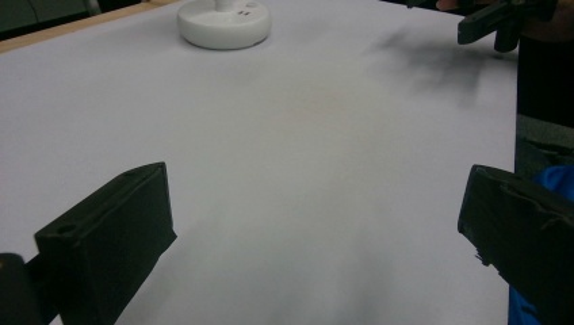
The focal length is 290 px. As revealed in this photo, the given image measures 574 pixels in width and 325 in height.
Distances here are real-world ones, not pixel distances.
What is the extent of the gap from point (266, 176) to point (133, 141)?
109 mm

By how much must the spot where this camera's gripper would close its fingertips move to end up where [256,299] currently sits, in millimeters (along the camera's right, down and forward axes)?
(-25, 61, 31)

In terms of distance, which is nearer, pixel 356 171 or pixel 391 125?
pixel 356 171

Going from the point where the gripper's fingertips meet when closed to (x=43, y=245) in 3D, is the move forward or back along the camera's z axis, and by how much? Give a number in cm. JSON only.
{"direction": "back", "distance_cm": 5.6}

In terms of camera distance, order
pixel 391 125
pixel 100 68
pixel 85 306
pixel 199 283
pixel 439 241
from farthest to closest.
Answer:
pixel 100 68 > pixel 391 125 > pixel 439 241 > pixel 199 283 > pixel 85 306

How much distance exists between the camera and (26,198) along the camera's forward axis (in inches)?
7.15

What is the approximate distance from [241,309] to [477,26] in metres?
0.296

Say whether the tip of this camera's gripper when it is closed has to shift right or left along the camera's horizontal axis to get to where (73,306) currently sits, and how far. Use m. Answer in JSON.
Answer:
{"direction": "left", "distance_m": 0.055}

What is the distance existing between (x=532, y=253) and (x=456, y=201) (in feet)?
0.461

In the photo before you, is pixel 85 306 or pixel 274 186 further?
pixel 274 186

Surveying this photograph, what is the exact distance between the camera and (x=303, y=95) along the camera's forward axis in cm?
28.4

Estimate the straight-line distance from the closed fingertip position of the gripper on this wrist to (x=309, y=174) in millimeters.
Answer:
95

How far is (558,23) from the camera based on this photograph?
336 millimetres

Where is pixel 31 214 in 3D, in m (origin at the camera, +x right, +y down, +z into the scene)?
(-0.151, 0.031, 0.173)

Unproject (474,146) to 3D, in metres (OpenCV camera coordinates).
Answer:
(0.153, -0.012, 0.236)

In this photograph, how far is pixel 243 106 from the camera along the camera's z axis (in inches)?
10.46

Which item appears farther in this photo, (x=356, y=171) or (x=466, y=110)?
(x=466, y=110)

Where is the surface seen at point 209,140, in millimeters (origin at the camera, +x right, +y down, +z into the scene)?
(-60, -17, 230)

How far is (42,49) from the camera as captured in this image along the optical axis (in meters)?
0.335

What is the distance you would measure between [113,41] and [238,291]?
35.7cm

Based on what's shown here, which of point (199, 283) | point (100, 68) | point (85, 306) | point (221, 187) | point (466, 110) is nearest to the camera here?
point (85, 306)

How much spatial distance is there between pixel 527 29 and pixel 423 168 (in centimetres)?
28.7

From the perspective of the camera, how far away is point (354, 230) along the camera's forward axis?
0.175m

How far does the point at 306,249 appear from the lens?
6.45 inches

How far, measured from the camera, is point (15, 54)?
1.059 ft

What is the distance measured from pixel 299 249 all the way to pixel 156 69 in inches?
9.99

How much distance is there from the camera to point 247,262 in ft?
0.517
